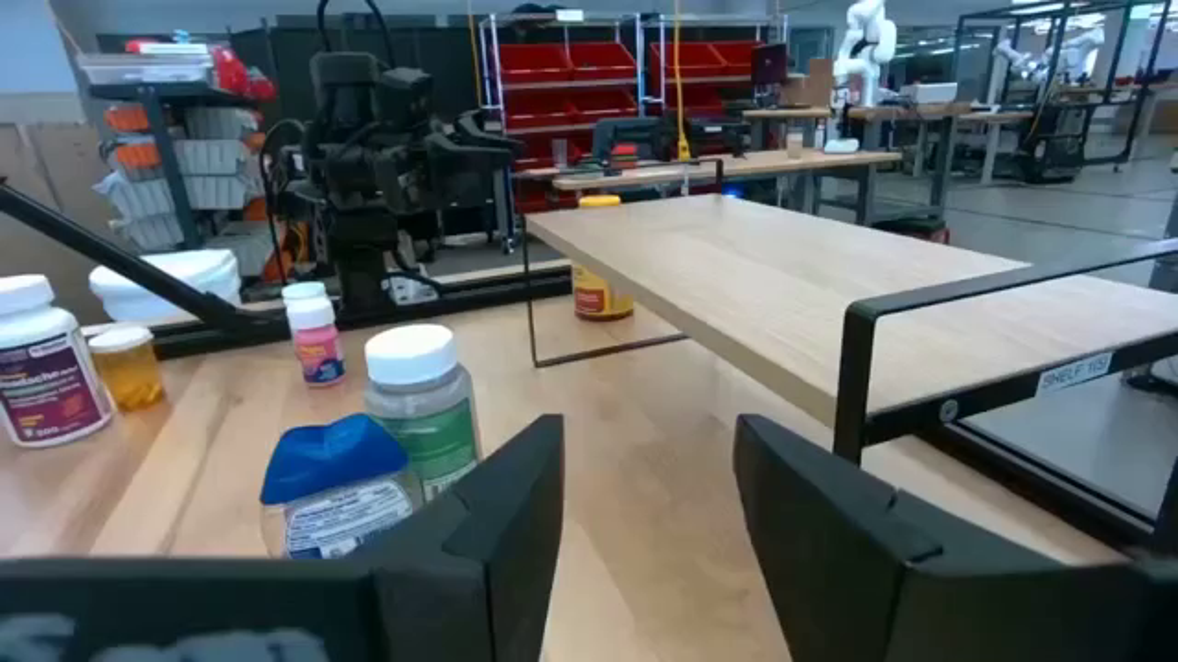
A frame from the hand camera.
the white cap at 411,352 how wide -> About 1.9 in.
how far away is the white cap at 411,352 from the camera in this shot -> About 12.7 in.
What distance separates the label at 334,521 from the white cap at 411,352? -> About 3.7 in.
